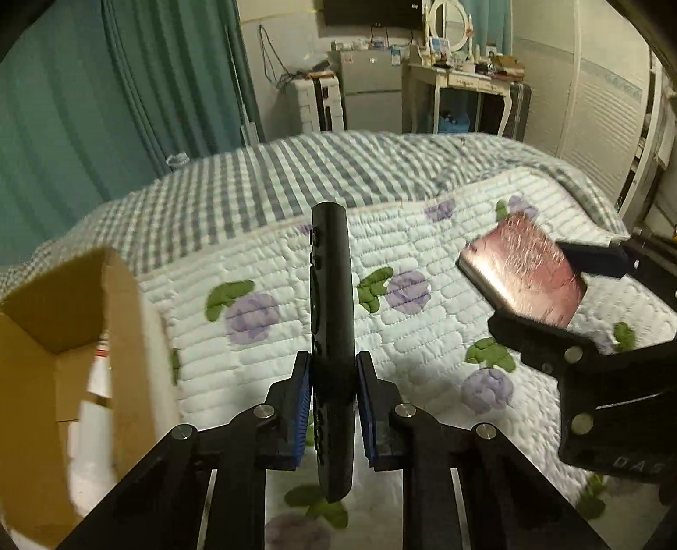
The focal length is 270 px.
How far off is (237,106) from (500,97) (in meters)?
2.006

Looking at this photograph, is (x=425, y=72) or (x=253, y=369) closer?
(x=253, y=369)

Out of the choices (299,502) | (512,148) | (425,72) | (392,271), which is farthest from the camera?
(425,72)

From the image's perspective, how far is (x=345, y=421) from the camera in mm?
97

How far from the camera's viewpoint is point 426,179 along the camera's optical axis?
332 mm

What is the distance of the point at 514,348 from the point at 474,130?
8.423 feet

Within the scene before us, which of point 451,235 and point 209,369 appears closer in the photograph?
point 209,369

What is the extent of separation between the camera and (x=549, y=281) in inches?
4.30

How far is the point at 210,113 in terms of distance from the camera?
1557 millimetres

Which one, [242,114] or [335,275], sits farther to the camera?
[242,114]

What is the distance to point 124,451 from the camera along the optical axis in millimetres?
79

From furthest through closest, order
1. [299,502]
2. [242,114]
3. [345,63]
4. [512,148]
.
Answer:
1. [242,114]
2. [345,63]
3. [512,148]
4. [299,502]

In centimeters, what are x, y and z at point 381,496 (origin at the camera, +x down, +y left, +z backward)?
(15.2, -3.1, -13.8)

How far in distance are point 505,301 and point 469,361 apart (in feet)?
0.374

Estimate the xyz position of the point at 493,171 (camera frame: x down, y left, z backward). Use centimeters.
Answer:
(-15.8, -23.0, -33.4)

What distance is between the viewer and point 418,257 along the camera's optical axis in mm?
266

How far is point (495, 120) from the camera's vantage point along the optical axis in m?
1.714

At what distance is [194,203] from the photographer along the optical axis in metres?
0.291

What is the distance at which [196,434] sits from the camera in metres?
0.059

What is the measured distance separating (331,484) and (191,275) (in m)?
0.221

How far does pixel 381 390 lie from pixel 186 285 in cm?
22.1

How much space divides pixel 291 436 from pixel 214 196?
29.9 centimetres

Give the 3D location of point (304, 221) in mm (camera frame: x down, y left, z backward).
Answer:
(-50, 32, -250)
